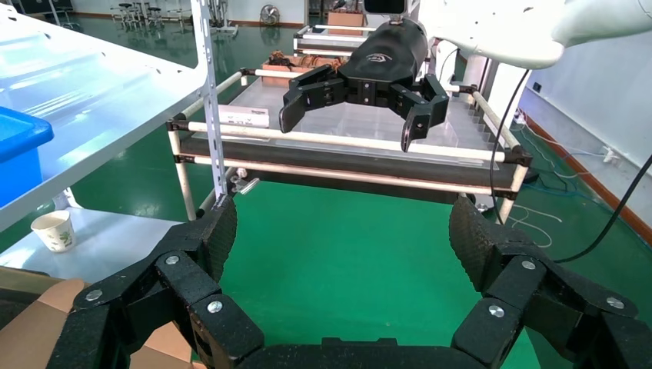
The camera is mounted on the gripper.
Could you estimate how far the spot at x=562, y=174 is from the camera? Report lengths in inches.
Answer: ~98.7 inches
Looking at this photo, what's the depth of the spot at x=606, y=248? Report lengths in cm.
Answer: ~186.6 centimeters
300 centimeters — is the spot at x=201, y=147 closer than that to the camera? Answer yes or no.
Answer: Yes
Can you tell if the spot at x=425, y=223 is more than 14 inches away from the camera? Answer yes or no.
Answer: Yes
